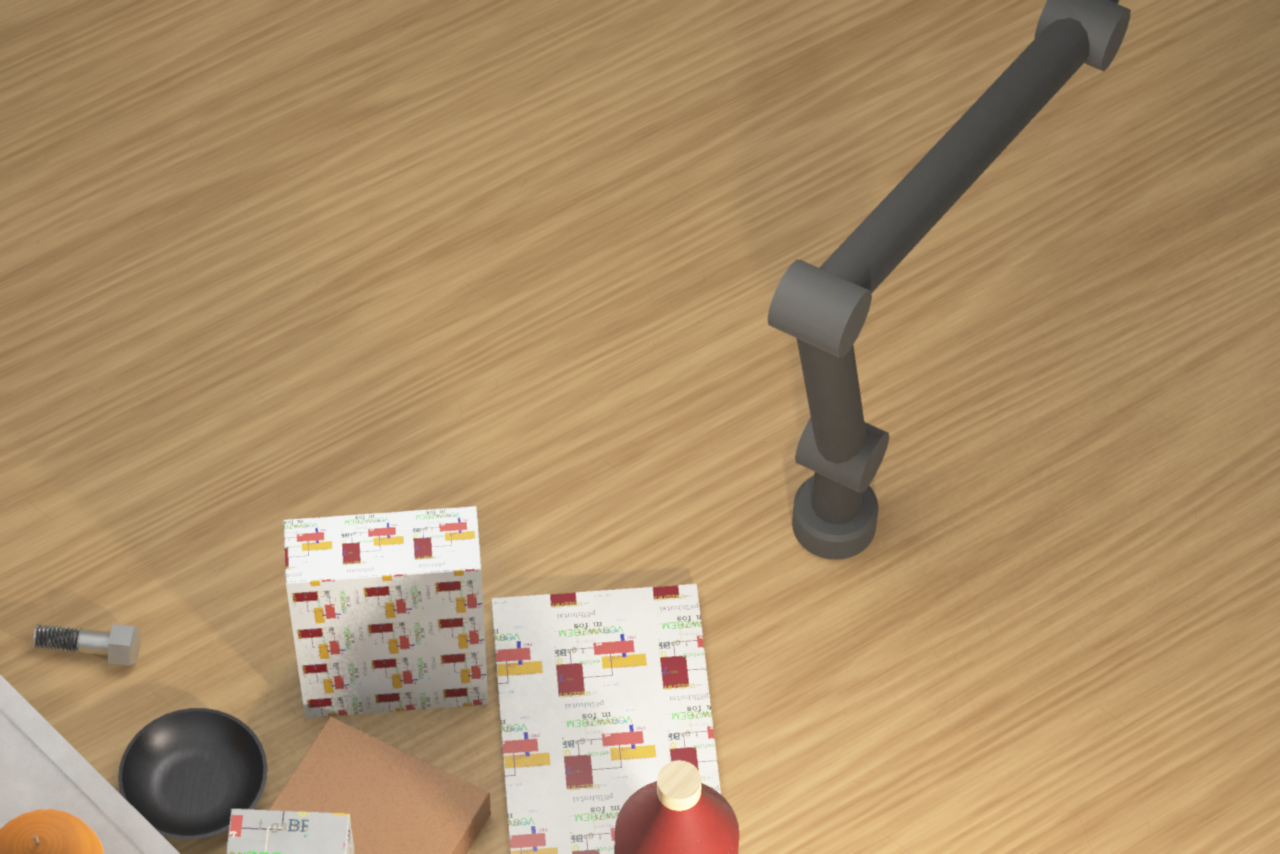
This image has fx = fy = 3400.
Which of point column 995, row 53 or the box at column 385, row 795 is the shorter distance from the camera? the box at column 385, row 795
I need to know: is the bolt at column 92, row 641 over 4 feet from the camera? (Y/N) Y
What's the distance to the bowl at column 193, row 772 from the camera position? ~8.8 feet
